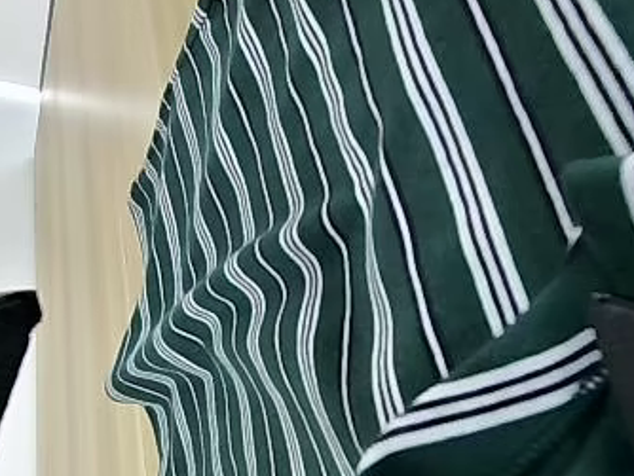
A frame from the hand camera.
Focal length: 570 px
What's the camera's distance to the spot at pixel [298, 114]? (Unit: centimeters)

19.8 cm

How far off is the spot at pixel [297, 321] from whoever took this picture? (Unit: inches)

7.5 in

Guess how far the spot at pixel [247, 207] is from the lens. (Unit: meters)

0.224 m

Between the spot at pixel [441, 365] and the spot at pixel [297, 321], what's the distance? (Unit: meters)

0.066 m

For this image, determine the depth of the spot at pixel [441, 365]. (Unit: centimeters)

13.5 cm

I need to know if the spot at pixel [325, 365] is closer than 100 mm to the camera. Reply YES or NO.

NO

